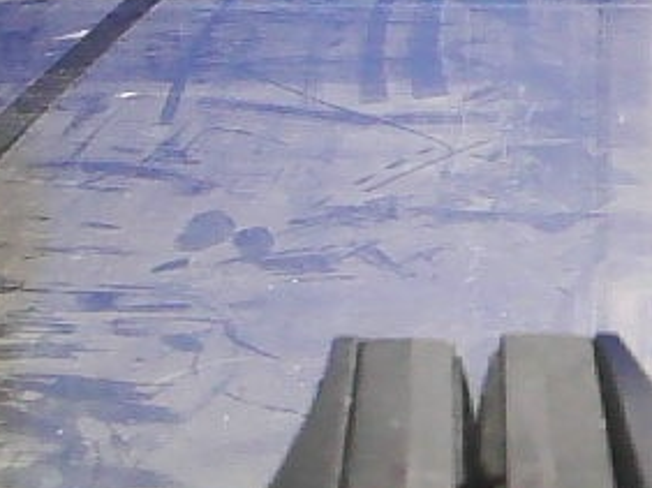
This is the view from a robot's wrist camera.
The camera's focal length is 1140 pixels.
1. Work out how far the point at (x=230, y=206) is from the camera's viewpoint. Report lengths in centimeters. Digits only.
33.2
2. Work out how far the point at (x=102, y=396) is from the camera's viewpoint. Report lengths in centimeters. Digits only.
26.0
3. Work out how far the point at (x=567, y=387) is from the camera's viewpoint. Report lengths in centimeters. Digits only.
10.5
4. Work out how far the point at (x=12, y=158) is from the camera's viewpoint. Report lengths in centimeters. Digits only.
37.2
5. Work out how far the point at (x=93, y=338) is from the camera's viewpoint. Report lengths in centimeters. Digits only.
28.0
